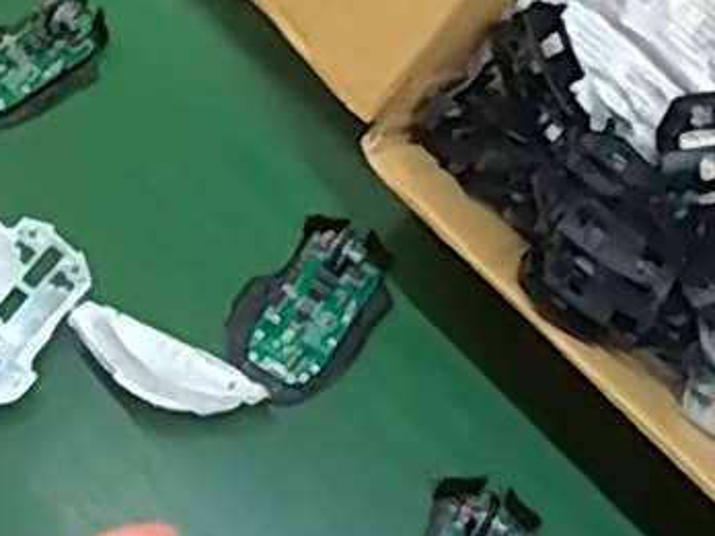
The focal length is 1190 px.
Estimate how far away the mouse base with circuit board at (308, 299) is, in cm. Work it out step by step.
Edge pixels: (378, 237), (248, 376)
Physical span: about 10.9 cm
Apparent span = sqrt((378 - 248)^2 + (376 - 237)^2) = 190 px
Depth = focal length * physical span / apparent span = 1190 * 10.9 / 190 = 68.3 cm
